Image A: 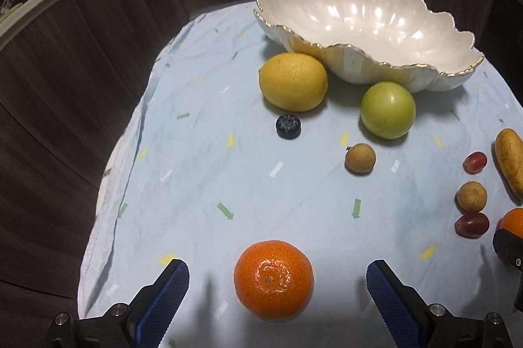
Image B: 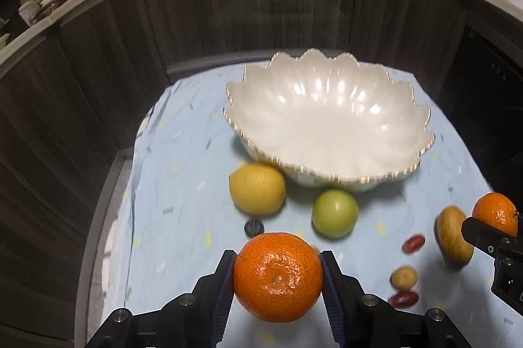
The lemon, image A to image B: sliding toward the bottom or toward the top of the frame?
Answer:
toward the bottom
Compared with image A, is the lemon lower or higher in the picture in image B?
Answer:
lower
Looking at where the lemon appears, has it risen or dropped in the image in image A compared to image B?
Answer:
risen
